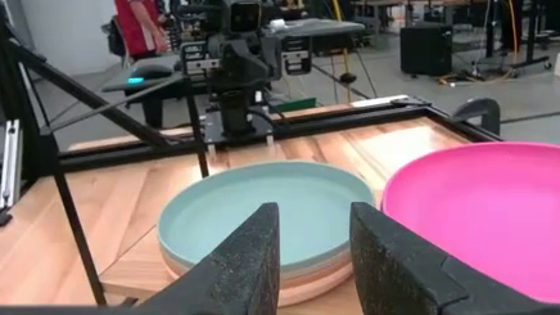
From the viewpoint of this photo, pixel column 298, row 228 is 35 cm away.
Depth-wise, pixel column 112, row 174 exceeds pixel column 554, row 156 by 35 cm.
The distance from the camera to pixel column 520, row 44 is 412 cm.
The distance between the camera and pixel column 383, row 243 comes out to 8 cm.
